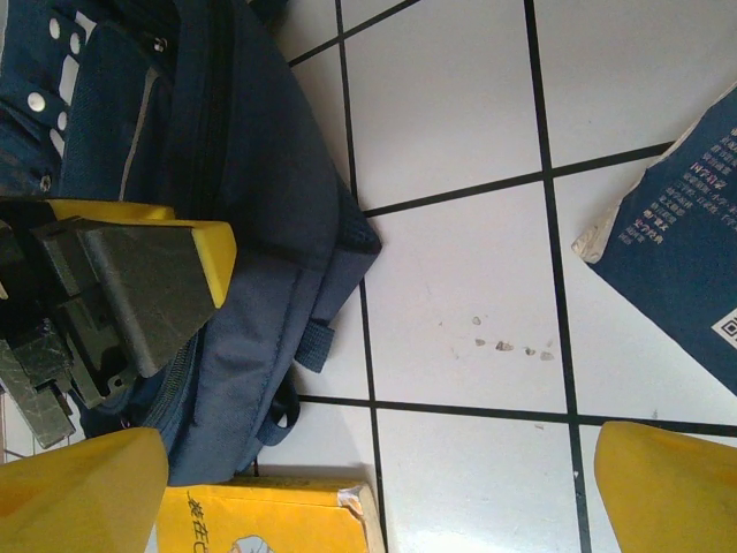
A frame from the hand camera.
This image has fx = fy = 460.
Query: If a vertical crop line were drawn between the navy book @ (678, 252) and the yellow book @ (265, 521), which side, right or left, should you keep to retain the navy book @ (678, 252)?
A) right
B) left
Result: A
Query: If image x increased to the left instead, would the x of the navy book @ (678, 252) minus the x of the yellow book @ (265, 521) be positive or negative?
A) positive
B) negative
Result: B
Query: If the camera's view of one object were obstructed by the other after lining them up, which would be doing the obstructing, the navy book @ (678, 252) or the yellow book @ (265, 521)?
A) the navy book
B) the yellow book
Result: A
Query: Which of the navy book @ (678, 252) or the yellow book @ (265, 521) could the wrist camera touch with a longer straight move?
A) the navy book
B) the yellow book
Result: B
